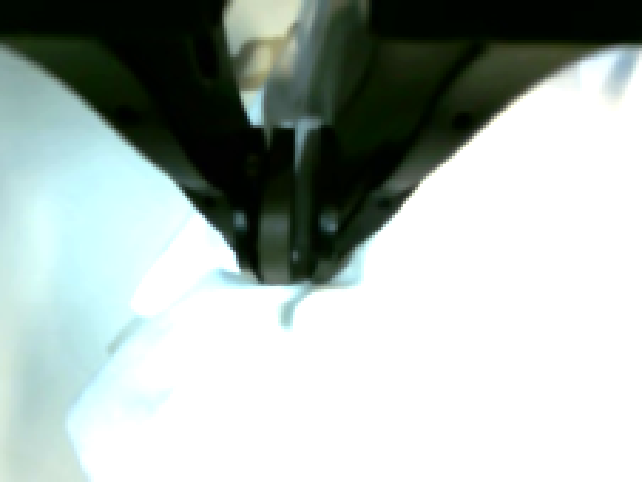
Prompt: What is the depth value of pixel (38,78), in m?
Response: approx. 0.157 m

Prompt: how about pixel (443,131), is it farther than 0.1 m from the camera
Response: no

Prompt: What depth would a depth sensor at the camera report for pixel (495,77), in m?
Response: approx. 0.056 m

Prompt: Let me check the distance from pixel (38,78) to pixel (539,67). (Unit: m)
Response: approx. 0.201 m

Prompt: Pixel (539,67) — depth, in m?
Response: approx. 0.054 m

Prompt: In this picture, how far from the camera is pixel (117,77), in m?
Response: approx. 0.052 m

